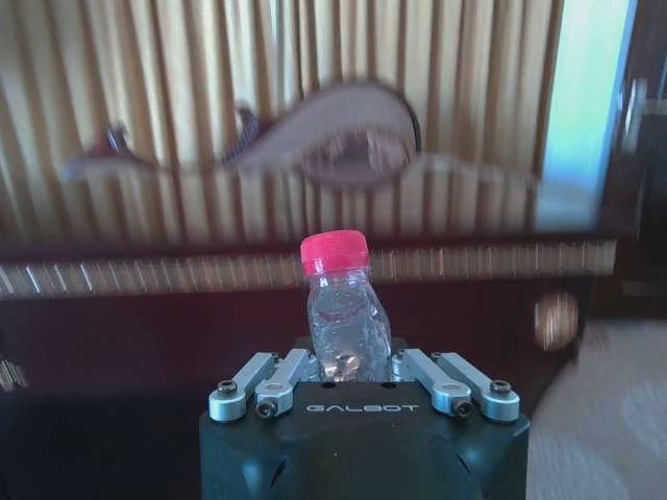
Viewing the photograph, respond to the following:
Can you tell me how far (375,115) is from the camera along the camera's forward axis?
176.3 centimetres

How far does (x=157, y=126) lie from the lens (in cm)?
219.9

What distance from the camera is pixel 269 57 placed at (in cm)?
210.8

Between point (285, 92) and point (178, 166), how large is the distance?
0.72 m

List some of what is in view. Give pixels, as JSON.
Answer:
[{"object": "bottle", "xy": [345, 313]}]

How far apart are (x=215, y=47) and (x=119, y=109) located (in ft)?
2.03

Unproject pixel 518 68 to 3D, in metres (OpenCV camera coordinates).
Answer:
(1.007, -0.982, 2.144)

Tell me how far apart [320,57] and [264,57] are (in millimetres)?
292

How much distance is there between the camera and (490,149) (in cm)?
230.1

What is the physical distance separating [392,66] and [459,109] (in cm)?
44.0

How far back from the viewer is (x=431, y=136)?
90.16 inches

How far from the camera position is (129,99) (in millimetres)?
2149

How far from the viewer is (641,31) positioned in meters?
1.36

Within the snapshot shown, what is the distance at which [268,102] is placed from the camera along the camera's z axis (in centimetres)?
218.5

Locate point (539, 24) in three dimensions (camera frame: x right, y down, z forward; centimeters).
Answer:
(108.2, -117.5, 207.1)
